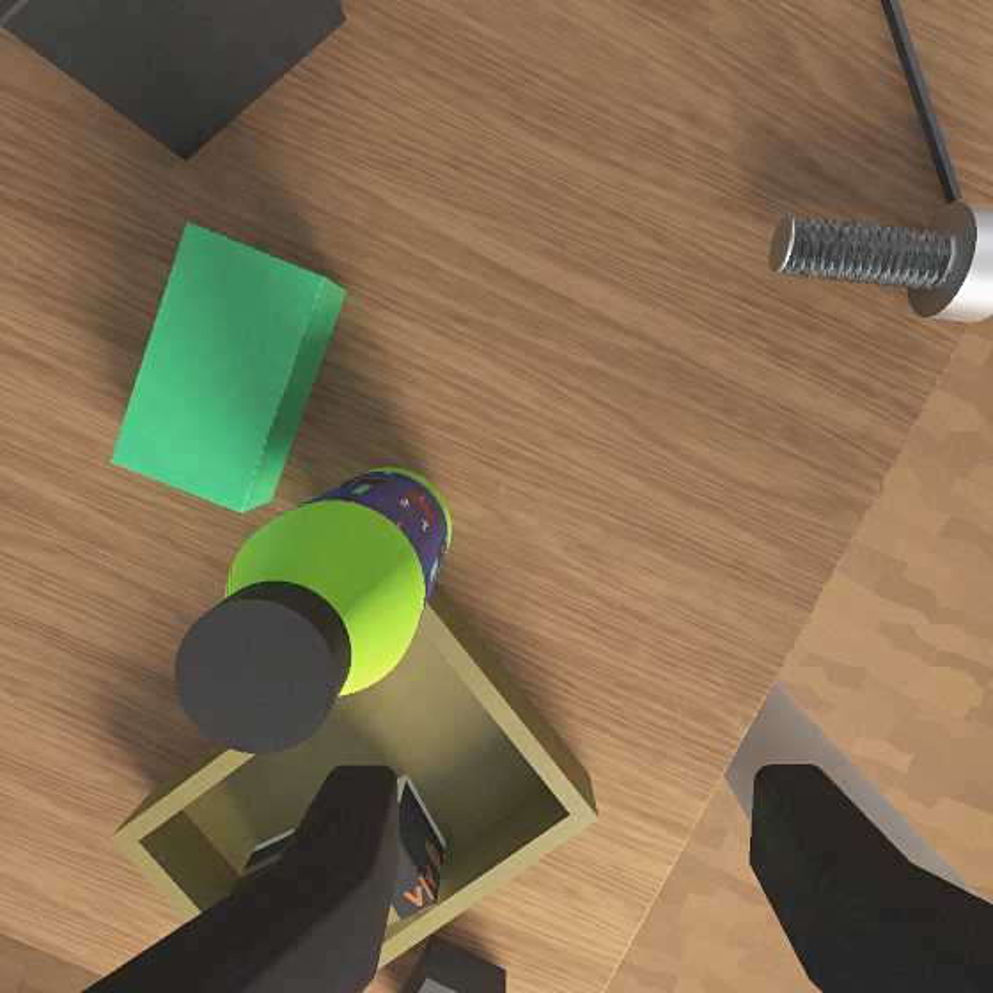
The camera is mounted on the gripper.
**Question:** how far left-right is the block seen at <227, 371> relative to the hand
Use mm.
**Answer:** 104 mm left

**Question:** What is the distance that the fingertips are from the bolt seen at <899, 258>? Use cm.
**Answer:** 22.5 cm

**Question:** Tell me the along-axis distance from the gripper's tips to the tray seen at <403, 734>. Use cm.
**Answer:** 17.6 cm

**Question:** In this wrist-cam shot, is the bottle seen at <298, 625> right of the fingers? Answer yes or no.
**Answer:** No

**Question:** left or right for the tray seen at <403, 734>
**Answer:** Left

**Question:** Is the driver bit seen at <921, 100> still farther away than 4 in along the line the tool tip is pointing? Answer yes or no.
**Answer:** Yes

